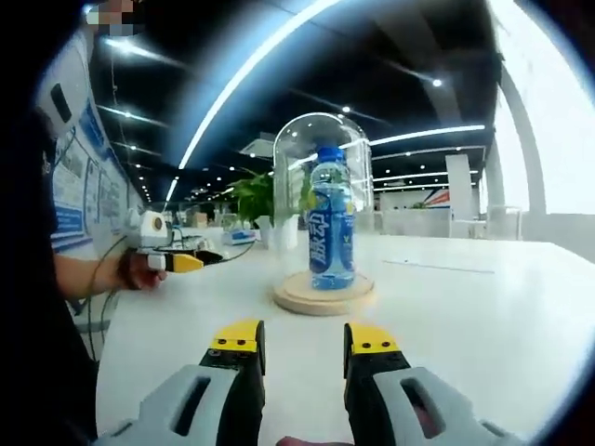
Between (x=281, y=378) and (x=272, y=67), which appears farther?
(x=272, y=67)

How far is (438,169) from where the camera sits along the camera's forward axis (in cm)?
437.1

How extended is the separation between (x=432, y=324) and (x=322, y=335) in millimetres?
125

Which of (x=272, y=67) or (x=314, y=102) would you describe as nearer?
(x=272, y=67)

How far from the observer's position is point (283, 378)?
11.7cm

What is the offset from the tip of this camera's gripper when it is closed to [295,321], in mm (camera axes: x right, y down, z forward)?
(-23, 55, 84)

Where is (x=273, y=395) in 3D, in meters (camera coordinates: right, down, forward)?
(-0.022, 0.117, 0.098)

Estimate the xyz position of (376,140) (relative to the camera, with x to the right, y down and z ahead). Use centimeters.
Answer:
(154.9, -187.2, 371.8)

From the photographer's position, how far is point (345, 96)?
2576 millimetres

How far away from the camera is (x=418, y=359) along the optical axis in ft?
0.385

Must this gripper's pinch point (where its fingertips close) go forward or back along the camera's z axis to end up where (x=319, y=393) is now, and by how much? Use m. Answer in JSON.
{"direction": "back", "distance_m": 0.028}

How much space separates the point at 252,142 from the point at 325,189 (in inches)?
169.08

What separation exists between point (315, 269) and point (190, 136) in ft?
13.697

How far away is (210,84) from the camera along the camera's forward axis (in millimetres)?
1974

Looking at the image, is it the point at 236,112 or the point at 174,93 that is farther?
the point at 236,112

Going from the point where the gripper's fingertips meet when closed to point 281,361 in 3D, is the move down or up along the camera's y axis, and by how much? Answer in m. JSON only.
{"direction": "down", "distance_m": 0.059}

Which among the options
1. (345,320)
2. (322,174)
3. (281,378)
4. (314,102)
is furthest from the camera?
(314,102)

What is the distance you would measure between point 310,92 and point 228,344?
326.9 cm

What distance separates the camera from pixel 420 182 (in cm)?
459.8

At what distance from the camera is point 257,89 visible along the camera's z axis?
7.814ft

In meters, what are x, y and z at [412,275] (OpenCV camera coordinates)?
(0.215, 0.095, 0.342)

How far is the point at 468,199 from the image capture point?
11.417ft

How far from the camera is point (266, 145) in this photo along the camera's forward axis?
4.085 m

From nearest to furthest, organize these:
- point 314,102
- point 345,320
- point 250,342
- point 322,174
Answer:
point 250,342, point 345,320, point 322,174, point 314,102

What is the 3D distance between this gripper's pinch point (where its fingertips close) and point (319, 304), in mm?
109

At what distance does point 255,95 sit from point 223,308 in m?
3.223

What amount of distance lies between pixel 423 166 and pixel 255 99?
15.103 ft
